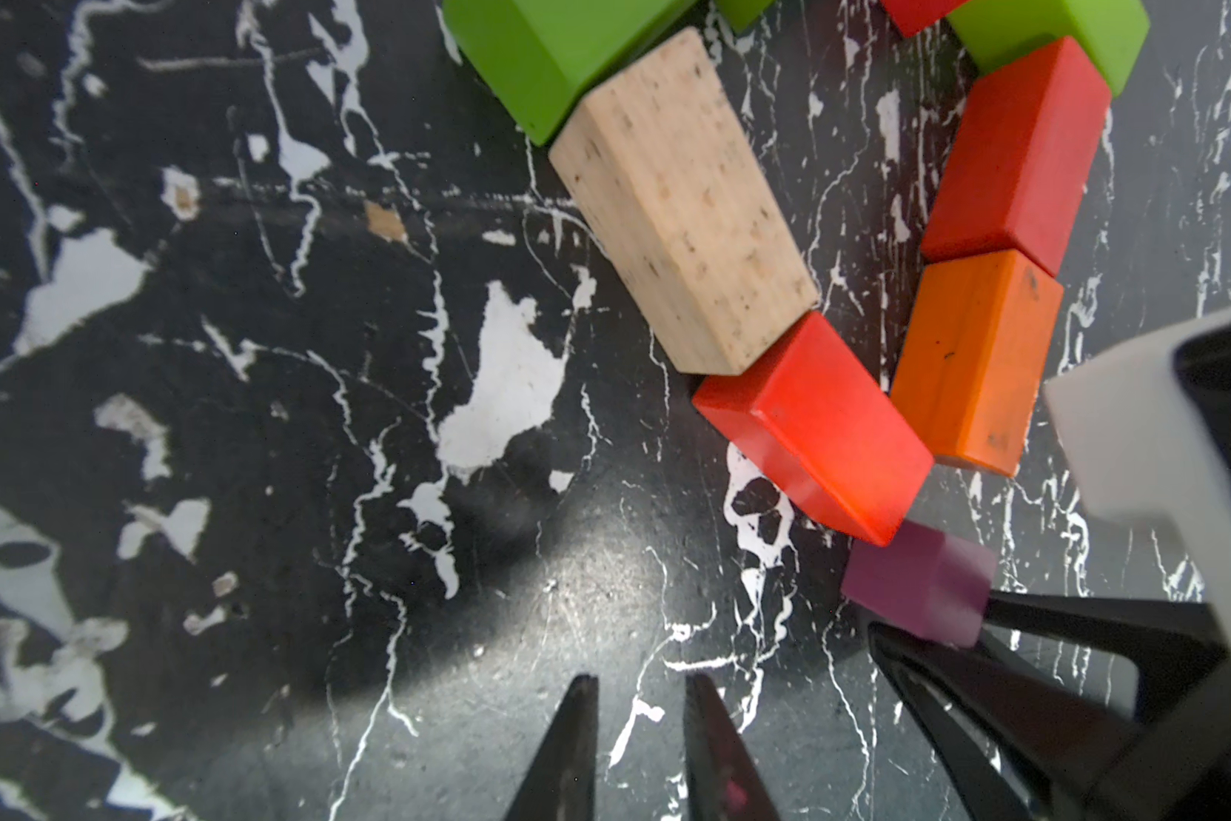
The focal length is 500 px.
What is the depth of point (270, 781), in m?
0.105
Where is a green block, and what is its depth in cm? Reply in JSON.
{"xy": [544, 41], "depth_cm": 8.5}
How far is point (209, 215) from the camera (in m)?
0.092
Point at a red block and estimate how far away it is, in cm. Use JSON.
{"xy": [1032, 124], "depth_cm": 14.2}
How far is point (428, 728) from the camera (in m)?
0.117
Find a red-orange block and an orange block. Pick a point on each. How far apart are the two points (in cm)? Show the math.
Red-orange block: at (914, 19), depth ≈ 14.9 cm
Orange block: at (988, 300), depth ≈ 14.3 cm
Offset in the image plane ≈ 8.2 cm
Depth offset = 14.9 - 14.3 = 0.6 cm
Distance = sqrt(offset in the image plane^2 + depth offset^2) = sqrt(8.2^2 + 0.6^2) = 8.2 cm
